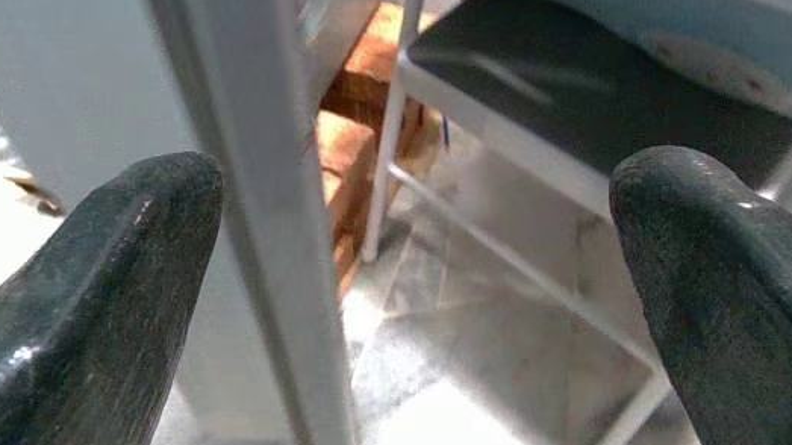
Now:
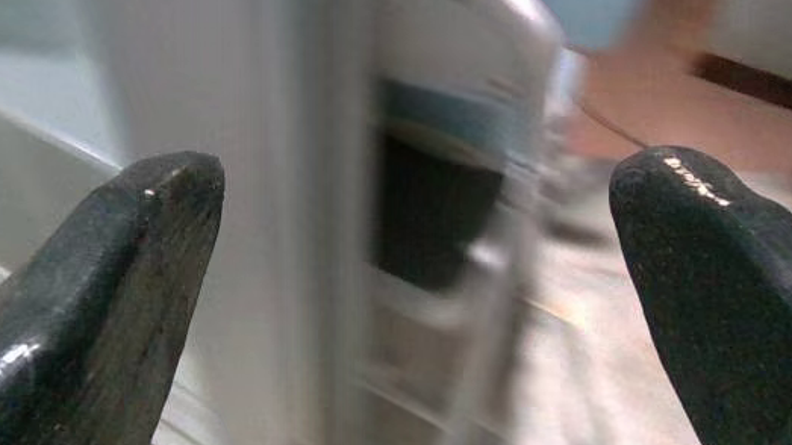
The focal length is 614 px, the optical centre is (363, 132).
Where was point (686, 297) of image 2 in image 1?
on the gripper
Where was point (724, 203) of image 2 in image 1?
on the gripper
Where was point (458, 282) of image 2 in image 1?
hidden
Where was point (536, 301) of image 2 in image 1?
hidden
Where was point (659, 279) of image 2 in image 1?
on the gripper
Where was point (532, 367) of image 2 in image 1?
hidden
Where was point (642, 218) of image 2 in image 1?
on the gripper
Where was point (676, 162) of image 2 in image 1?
on the gripper
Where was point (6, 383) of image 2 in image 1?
on the gripper
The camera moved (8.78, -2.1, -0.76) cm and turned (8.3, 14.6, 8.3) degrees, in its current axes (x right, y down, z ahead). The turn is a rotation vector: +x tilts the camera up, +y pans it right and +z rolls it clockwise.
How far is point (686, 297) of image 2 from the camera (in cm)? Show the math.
In image 1: it moves with the camera, so can't triangulate
Depth ≈ 8.1 cm
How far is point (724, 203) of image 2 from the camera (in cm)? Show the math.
In image 1: it moves with the camera, so can't triangulate
Depth ≈ 7.6 cm
